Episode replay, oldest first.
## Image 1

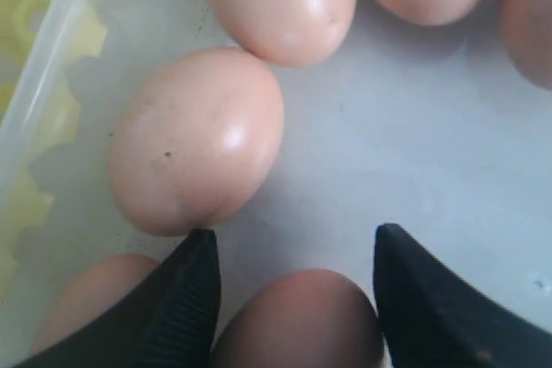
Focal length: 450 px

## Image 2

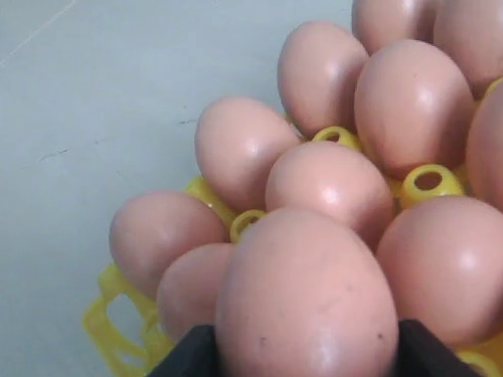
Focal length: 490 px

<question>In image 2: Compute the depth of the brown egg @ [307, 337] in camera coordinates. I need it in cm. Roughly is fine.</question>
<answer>It's about 9 centimetres away.</answer>
